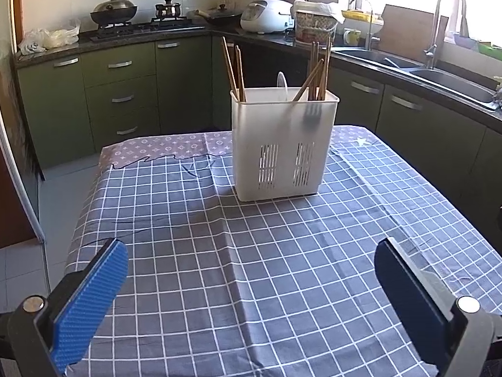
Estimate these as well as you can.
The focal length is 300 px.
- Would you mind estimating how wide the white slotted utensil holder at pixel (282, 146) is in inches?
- 5.5 inches
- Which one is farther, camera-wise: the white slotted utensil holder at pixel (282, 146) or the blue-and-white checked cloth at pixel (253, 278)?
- the white slotted utensil holder
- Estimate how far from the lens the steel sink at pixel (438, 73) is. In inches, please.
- 44.0 inches
